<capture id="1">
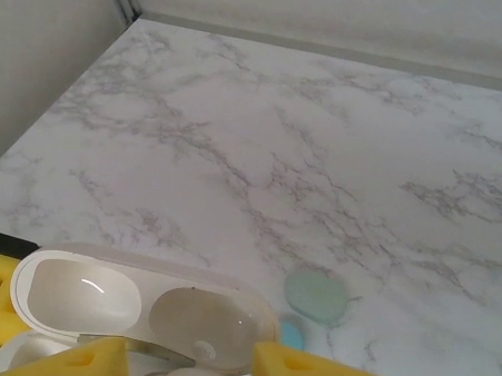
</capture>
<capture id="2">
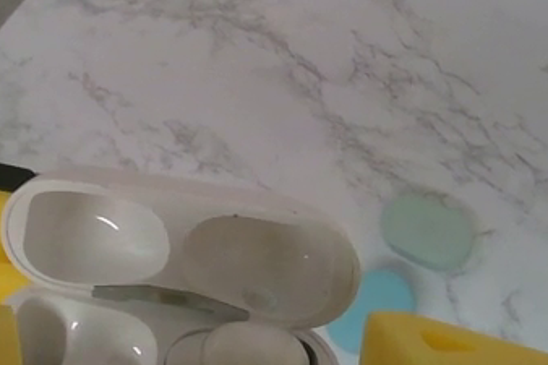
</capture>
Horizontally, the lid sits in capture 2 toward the left.
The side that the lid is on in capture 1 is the left.
